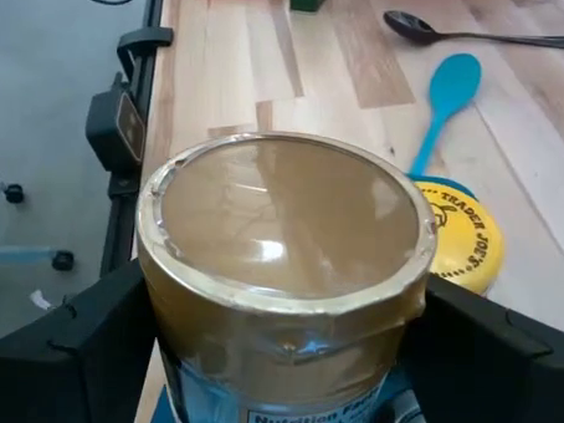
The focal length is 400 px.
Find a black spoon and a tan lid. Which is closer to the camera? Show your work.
Black spoon: at (408, 24), depth ~ 36.6 cm
Tan lid: at (283, 223), depth ~ 8.3 cm
Comparison: 8.3 < 36.6
Closer to the camera: tan lid
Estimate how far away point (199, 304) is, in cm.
6.7
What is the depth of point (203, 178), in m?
0.09
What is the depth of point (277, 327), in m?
0.06
